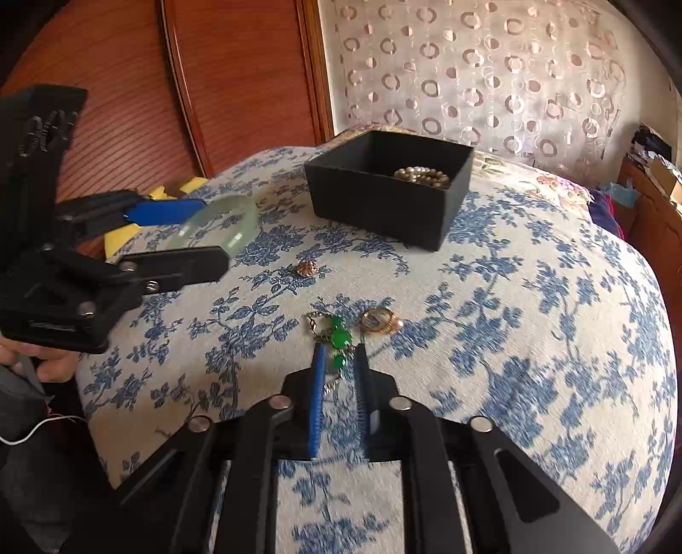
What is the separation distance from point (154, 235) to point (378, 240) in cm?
29.9

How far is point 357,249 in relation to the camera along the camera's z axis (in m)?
0.216

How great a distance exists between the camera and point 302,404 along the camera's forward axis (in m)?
0.082

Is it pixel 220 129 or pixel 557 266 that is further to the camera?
pixel 220 129

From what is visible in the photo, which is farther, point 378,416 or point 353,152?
point 353,152

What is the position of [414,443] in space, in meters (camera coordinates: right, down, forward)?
(0.020, 0.042, 0.060)

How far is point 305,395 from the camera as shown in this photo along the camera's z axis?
0.281 feet

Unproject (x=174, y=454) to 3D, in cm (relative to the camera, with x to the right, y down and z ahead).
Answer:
(-4.6, 4.7, 5.1)

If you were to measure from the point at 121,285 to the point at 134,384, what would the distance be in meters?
0.124

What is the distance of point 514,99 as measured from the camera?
3.849 feet

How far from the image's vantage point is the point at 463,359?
14.0 centimetres

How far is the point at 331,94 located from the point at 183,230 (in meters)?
2.408

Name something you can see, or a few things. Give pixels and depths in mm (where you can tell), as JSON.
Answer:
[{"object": "gold ring", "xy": [379, 321]}, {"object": "blue floral cover", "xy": [532, 341], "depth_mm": 138}, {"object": "green-stone earring", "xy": [341, 338], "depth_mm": 155}]

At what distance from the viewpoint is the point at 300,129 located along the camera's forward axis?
114.8 centimetres

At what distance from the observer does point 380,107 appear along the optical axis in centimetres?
179.6

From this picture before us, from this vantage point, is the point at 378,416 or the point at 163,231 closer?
the point at 378,416

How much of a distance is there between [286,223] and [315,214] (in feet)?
0.099

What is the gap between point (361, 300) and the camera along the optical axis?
0.179 meters
